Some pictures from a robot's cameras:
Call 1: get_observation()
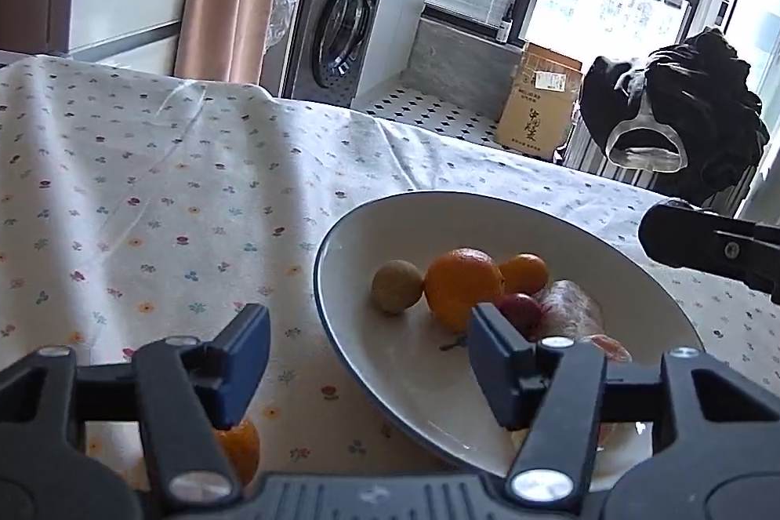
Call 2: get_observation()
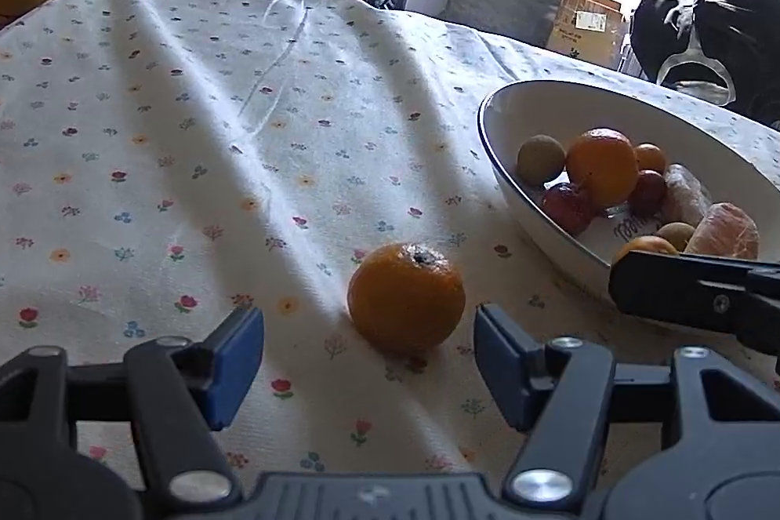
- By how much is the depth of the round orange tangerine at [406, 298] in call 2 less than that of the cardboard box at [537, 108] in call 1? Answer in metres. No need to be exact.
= 2.23
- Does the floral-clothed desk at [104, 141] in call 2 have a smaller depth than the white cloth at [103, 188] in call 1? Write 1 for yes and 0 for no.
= 1
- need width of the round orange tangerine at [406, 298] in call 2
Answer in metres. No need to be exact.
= 0.04
